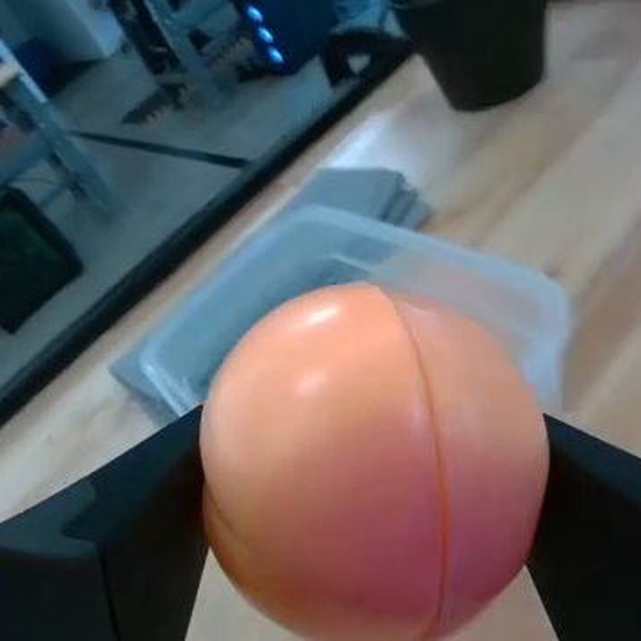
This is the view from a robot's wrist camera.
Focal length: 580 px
Q1. Fingertips to the peach-coloured toy fruit at pixel 374,438: how far? Spell it out.
A1. thirty-seven millimetres

